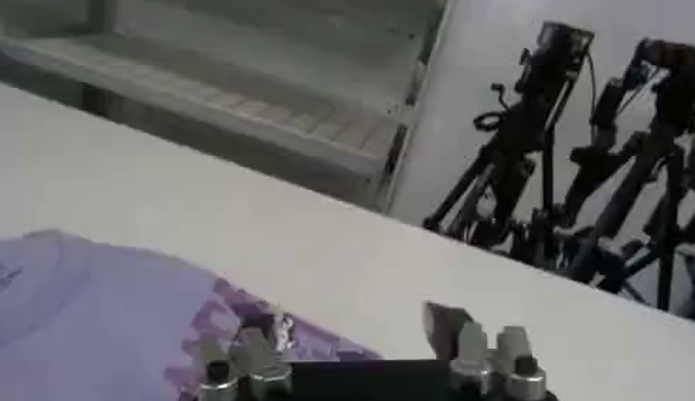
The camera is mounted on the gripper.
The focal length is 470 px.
<question>The spot at (37, 104) and the spot at (333, 125): which is further from the camera?</question>
<answer>From the camera's viewpoint, the farther of the spot at (37, 104) and the spot at (333, 125) is the spot at (333, 125).</answer>
<question>Depth estimate for the spot at (276, 71), please.</question>
<answer>The spot at (276, 71) has a depth from the camera of 51.6 inches.</answer>
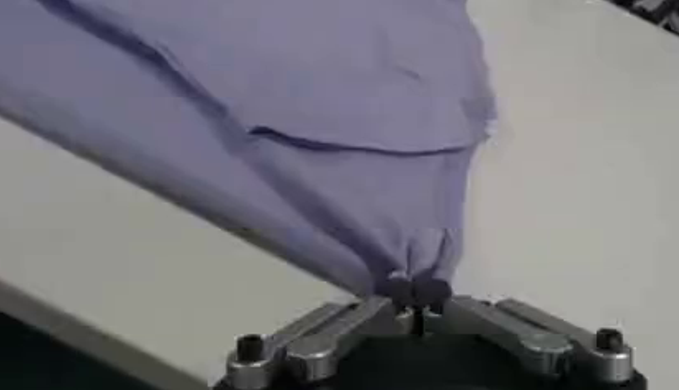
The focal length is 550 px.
<question>The T-shirt near (229, 41) and the spot at (488, 37): which is further from the camera?</question>
<answer>From the camera's viewpoint, the farther of the T-shirt near (229, 41) and the spot at (488, 37) is the spot at (488, 37).</answer>
<question>Depth estimate for the spot at (556, 231), please.</question>
<answer>The spot at (556, 231) has a depth from the camera of 12.0 inches.</answer>
